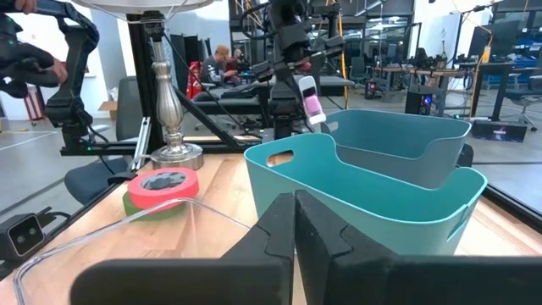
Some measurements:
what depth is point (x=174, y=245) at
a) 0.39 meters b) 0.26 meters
a)
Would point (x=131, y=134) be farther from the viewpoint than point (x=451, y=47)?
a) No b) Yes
a)
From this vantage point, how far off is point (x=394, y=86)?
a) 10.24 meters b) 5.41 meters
b)
